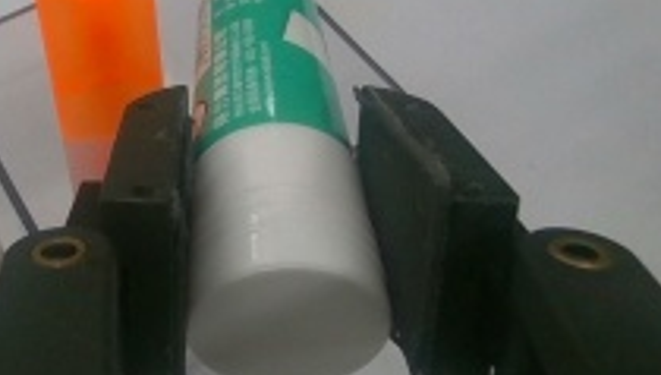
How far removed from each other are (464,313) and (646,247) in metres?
0.189

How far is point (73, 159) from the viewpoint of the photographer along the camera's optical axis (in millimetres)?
150

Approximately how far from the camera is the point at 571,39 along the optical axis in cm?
29.3

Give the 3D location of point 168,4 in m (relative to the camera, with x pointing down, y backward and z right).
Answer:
(-0.076, -0.273, -0.067)

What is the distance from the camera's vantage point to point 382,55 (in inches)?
10.83

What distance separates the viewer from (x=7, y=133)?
233mm

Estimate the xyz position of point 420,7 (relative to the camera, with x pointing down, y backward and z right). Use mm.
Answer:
(-75, -290, 36)

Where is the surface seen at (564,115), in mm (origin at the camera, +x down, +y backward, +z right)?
(-28, -273, 85)

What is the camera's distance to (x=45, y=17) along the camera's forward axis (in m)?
0.129

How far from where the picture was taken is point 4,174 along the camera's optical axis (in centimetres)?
22.5

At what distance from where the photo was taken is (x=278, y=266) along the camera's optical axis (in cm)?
8.0

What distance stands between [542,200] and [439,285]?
0.597 feet

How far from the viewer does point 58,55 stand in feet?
0.438

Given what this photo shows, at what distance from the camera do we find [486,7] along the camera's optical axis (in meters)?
0.295
